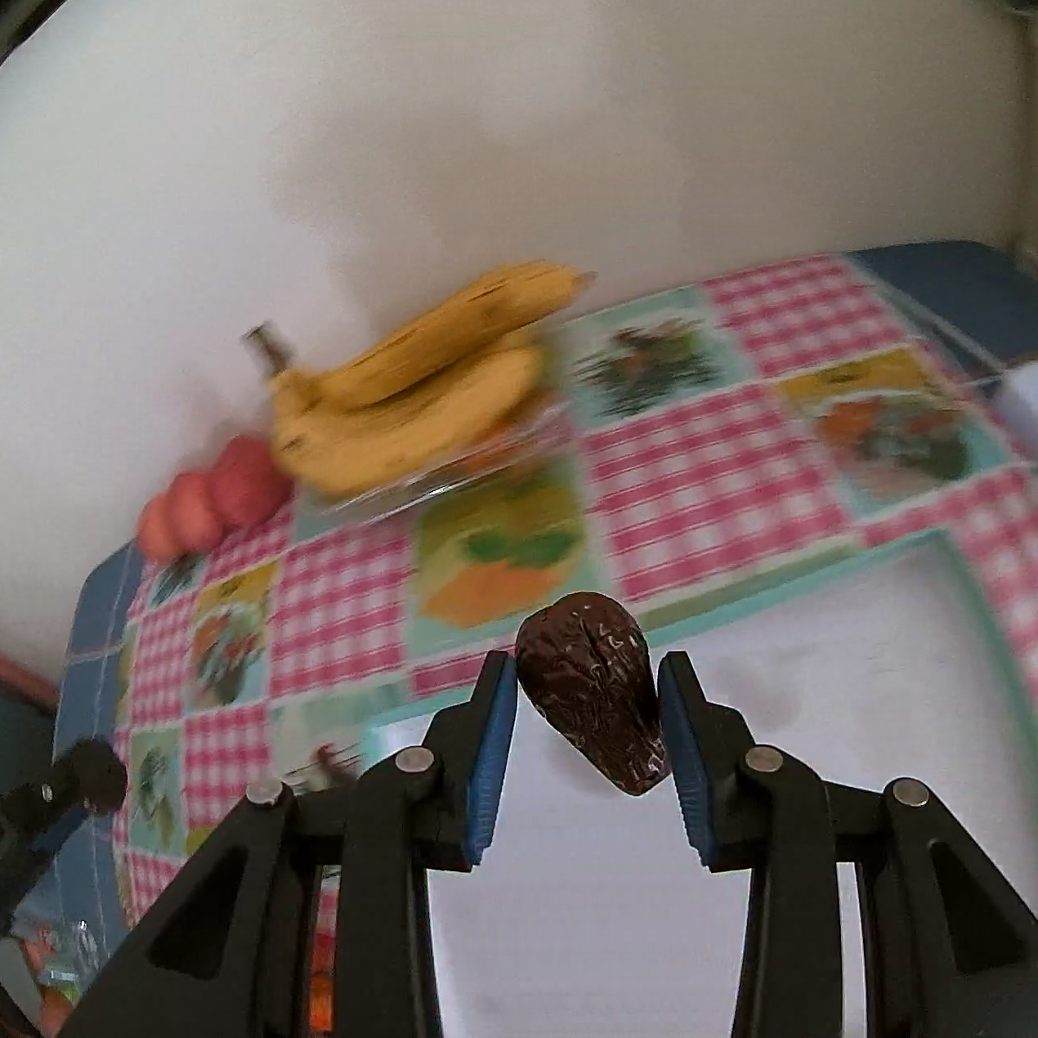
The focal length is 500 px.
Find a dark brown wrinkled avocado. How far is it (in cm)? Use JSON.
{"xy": [582, 652], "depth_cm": 11.3}
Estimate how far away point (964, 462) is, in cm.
21.9
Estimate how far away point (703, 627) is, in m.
0.215
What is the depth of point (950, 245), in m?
0.324
